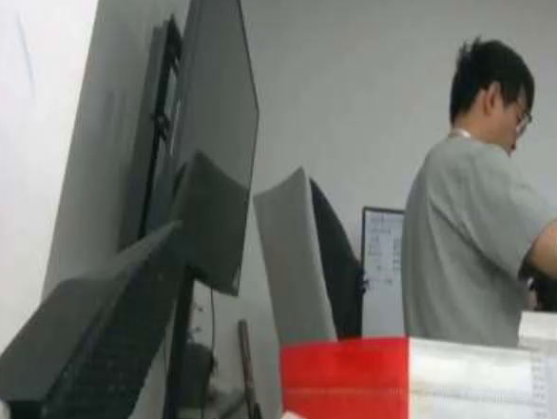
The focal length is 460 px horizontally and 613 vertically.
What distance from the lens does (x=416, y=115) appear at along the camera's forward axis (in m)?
3.072

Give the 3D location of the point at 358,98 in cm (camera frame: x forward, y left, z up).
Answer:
(313.0, -56.4, 57.5)

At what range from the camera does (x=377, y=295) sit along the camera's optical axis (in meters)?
2.673

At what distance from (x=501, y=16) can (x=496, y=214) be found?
264.1 cm

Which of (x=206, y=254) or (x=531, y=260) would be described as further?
(x=206, y=254)

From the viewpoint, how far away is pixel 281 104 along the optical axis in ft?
10.429

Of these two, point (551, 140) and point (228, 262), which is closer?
point (228, 262)

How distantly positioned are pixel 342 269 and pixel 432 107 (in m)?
1.601

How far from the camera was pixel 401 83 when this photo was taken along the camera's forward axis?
311.6cm

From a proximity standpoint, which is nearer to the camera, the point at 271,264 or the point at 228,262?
the point at 228,262

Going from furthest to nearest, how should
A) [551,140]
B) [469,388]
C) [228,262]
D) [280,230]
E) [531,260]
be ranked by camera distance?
[551,140] → [280,230] → [228,262] → [531,260] → [469,388]

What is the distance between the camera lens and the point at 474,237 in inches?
38.90

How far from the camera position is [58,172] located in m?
0.936

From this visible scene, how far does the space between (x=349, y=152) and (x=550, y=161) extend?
4.434 ft

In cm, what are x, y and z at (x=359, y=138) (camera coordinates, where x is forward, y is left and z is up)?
(308.7, -56.2, 36.1)

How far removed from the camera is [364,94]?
123.28 inches

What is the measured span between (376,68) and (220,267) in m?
2.128

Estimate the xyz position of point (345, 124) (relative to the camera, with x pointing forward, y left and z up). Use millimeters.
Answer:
(3114, -468, 437)

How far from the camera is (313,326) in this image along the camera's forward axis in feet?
6.034

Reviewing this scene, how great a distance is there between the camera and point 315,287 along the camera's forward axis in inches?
69.87

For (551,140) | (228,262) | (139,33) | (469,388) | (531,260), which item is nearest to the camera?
(469,388)

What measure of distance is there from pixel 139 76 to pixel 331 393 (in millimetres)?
1032

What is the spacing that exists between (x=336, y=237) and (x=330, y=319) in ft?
0.836
